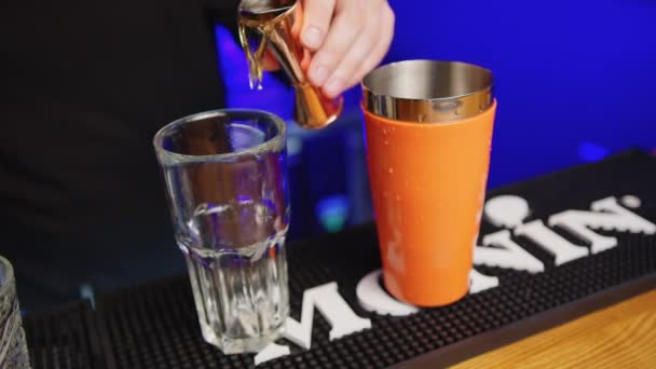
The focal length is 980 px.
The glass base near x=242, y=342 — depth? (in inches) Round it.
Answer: 27 in
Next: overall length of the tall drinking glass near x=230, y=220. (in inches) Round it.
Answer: 7 in
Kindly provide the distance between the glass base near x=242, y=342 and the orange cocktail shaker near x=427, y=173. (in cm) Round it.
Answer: 17 cm
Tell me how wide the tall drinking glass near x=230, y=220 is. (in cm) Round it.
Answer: 8 cm
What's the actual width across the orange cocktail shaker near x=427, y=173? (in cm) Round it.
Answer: 8 cm
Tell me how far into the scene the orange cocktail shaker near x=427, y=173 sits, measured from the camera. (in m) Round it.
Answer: 0.65 m
